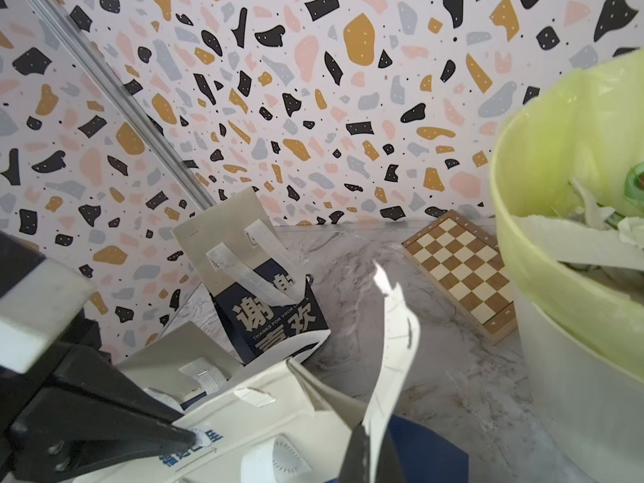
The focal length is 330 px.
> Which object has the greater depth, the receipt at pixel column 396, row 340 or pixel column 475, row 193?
Pixel column 475, row 193 is the farther one.
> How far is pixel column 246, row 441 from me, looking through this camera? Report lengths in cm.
The camera is 20.2 cm from pixel column 246, row 441.
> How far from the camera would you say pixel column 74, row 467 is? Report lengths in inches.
About 7.9 in from the camera.
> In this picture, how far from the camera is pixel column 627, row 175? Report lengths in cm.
Looks like 27.9 cm.
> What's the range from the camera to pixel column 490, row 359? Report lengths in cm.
The depth is 41.0 cm.
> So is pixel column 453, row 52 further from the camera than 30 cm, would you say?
Yes.
